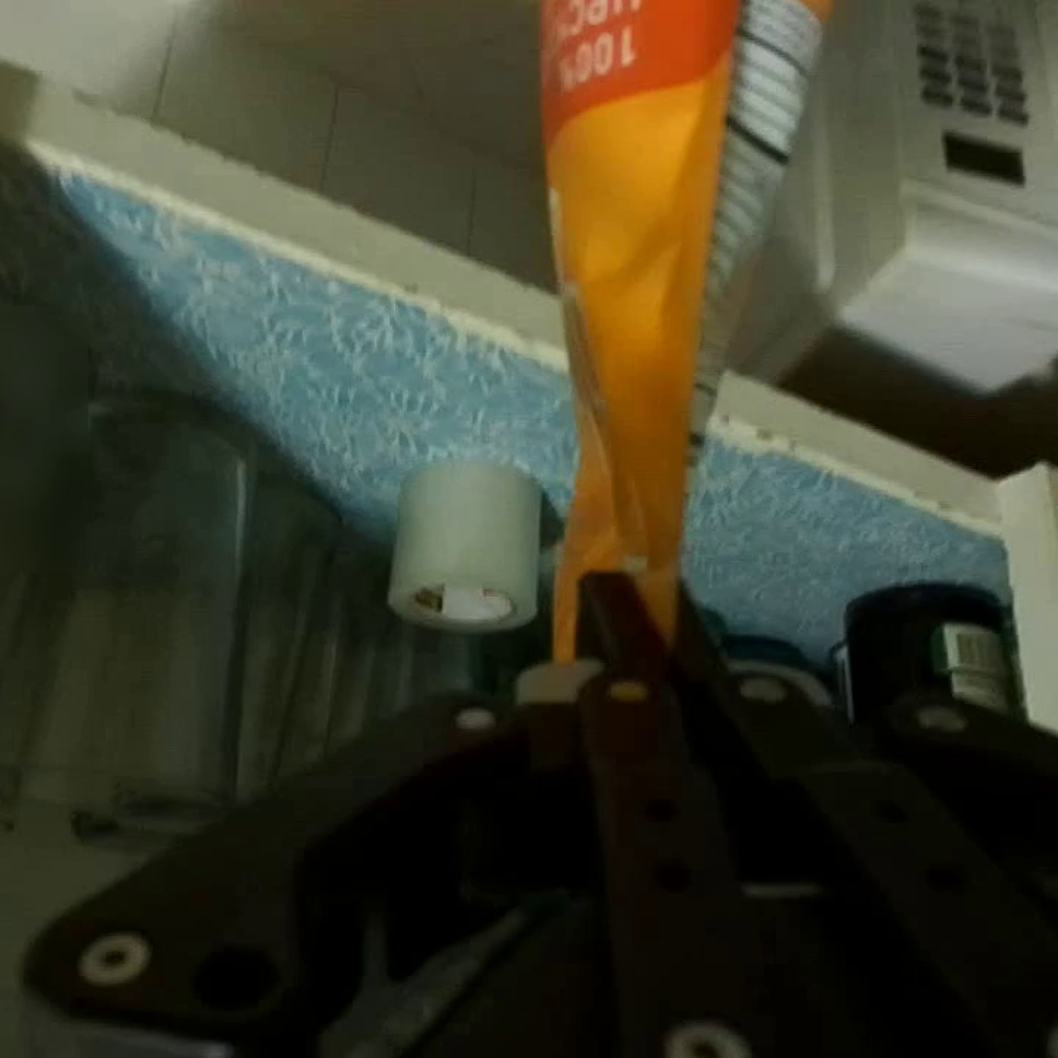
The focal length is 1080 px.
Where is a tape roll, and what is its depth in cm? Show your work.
Position in the image: (465, 563)
Opposite edges: (461, 631), (467, 462)
Size in the image = √((467 - 461)² + (631 - 462)²) = 169 px
Physical size ≈ 6.4 cm
Depth = focal length × physical size / size in the image = 1080 × 6.4 / 169 = 40.9 cm
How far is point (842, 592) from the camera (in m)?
0.483
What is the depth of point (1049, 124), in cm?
47.8
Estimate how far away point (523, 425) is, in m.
0.371
